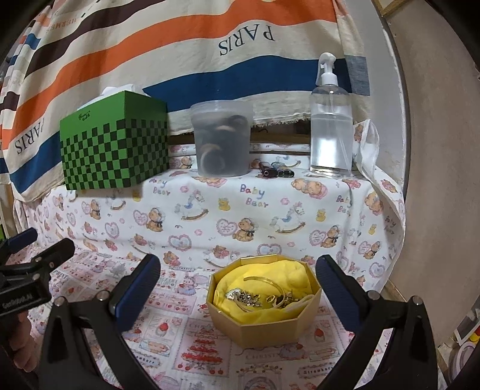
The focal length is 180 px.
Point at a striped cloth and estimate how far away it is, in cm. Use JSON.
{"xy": [189, 52], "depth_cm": 24.0}
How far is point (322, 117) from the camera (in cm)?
23.9
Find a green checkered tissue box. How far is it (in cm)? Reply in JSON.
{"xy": [114, 141], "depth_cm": 19.3}
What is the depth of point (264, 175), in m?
0.242
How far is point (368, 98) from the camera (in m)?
0.196
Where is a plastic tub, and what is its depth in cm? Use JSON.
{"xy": [222, 124], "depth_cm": 22.4}
